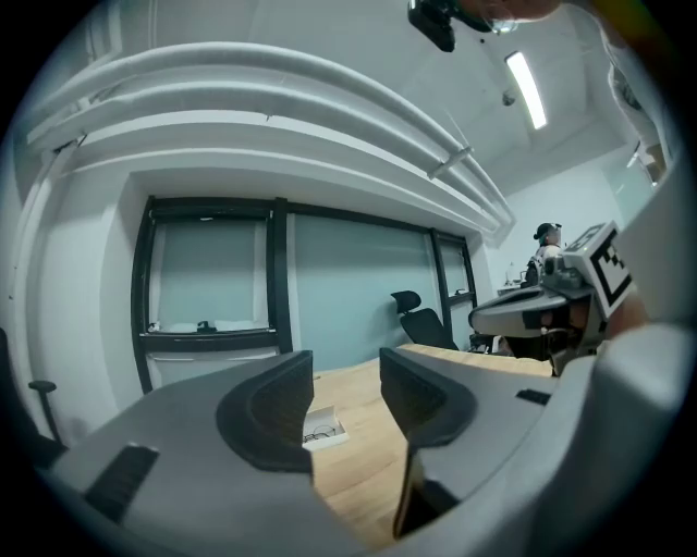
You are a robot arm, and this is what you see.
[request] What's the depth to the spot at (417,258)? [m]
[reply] approx. 1.61 m
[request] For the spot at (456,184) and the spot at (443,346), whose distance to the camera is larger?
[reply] the spot at (456,184)
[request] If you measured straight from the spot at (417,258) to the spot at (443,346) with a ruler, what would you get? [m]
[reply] approx. 0.91 m
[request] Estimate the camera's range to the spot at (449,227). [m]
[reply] approx. 1.74 m
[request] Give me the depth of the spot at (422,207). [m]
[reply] approx. 1.29 m
